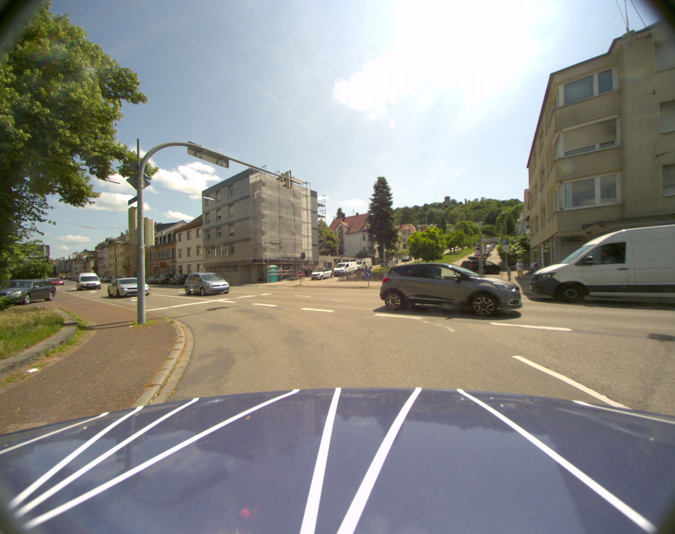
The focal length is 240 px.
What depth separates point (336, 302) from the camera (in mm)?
11169

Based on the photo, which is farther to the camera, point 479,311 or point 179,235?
point 179,235

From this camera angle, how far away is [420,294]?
24.3 ft

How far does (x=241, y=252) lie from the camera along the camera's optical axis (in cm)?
3173

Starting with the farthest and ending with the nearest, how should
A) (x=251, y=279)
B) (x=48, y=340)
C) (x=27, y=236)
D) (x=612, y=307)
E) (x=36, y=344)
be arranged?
(x=251, y=279) > (x=27, y=236) > (x=612, y=307) > (x=48, y=340) > (x=36, y=344)

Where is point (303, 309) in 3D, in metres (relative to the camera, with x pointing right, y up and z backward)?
(-1.47, -1.64, -9.88)

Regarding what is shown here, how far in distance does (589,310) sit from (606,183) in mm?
12041

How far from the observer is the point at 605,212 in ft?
41.3

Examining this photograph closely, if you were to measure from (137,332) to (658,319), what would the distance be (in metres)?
13.8

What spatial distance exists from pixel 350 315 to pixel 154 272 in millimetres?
62993

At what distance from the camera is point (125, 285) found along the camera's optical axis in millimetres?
17719

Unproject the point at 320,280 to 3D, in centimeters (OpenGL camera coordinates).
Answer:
(-228, -141, -3034)

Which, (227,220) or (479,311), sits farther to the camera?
(227,220)

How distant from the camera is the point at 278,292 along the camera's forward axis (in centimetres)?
1782

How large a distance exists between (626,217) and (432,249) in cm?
2533

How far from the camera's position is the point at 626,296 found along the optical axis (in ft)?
24.9

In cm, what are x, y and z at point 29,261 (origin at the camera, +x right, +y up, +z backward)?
(-1133, 30, -869)

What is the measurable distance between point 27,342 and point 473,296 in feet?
33.3

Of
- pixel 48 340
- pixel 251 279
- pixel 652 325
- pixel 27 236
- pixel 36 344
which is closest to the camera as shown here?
pixel 36 344

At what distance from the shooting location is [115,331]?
6.74 m

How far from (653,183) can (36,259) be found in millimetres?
26431

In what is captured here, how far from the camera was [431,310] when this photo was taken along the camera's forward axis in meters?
8.26
